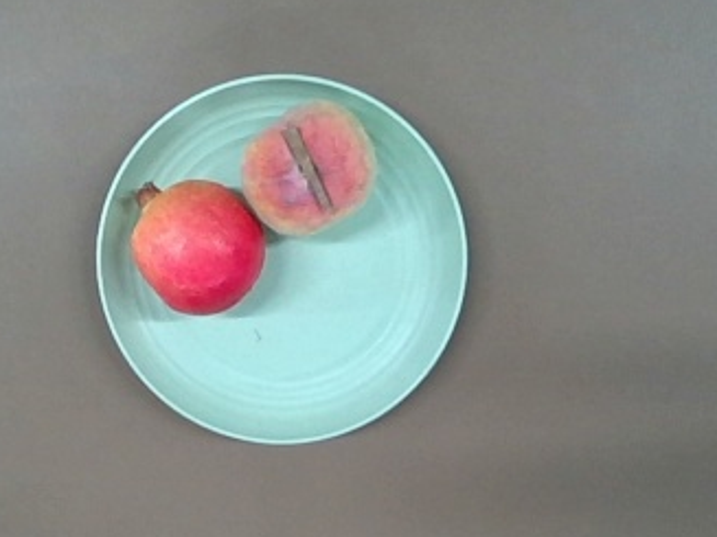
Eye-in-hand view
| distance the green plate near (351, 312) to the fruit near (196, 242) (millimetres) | 125 |
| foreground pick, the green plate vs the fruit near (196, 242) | fruit |
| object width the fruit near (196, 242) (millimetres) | 75 |
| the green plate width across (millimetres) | 227 |
